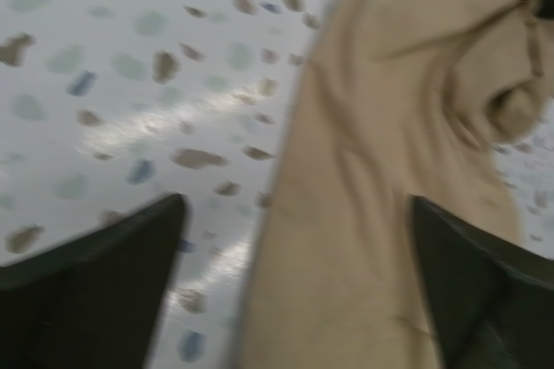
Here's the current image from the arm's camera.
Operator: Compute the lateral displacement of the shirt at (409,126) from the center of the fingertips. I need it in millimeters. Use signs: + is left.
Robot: -83
